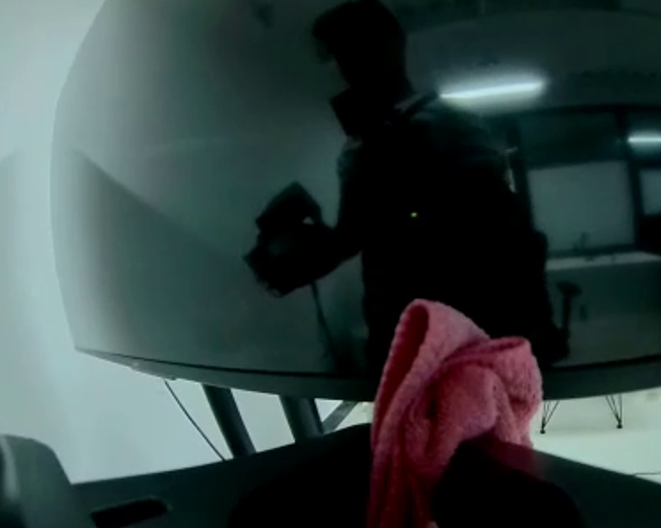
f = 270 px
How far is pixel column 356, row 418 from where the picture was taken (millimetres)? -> 1633 mm
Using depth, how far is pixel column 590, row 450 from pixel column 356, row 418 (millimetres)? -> 1428 mm
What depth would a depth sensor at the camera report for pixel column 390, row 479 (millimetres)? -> 77 mm
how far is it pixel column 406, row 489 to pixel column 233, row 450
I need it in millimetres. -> 523 mm
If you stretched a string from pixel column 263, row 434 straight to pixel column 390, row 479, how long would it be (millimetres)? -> 1387 mm
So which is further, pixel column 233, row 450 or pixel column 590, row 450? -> pixel column 590, row 450
